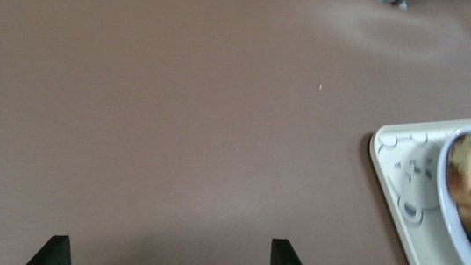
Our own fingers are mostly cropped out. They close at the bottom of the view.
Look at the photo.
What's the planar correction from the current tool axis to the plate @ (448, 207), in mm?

It's 274 mm to the right and 35 mm down.

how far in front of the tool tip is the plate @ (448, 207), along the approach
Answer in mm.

182 mm more.

